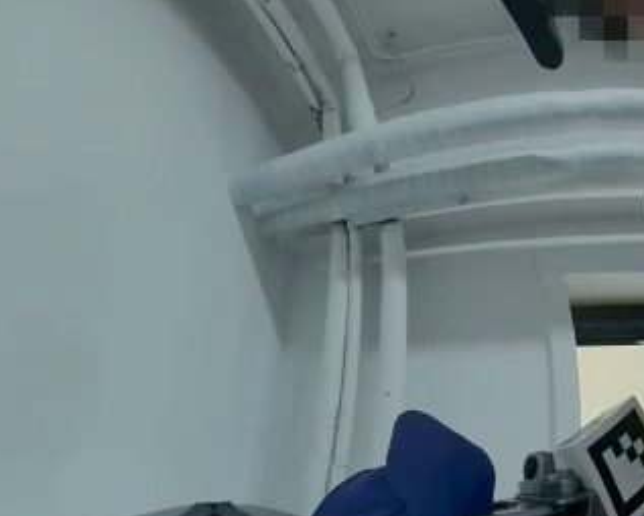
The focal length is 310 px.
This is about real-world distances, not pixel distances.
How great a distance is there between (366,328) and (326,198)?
20.29 inches

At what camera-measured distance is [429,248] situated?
1.411 meters

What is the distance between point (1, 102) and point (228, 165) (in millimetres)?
846

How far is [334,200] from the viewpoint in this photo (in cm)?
124.2

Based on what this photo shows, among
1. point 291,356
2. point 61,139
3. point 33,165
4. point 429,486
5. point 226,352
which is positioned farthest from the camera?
point 291,356

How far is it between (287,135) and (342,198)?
0.924 meters

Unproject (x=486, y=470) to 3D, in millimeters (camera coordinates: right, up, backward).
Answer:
(119, -126, -172)

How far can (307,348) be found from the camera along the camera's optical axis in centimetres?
132.1

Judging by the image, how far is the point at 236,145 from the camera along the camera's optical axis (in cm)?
132.8

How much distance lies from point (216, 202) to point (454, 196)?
820mm

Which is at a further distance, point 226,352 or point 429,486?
point 226,352

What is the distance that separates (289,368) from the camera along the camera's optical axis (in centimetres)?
128.5

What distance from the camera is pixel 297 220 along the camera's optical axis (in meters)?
1.303

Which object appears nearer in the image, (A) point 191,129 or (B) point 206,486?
(B) point 206,486

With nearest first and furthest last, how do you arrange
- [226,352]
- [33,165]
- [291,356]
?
[33,165] → [226,352] → [291,356]

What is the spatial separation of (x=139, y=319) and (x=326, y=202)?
83.3cm

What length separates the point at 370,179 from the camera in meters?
1.216

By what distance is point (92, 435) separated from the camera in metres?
0.446

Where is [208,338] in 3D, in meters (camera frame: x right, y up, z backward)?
(-0.350, -0.244, -0.895)

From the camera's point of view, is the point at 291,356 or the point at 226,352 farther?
the point at 291,356

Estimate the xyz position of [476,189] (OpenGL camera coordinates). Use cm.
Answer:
(52.3, 24.2, -110.0)

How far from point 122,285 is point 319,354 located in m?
0.879

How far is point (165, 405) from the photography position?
66.6cm
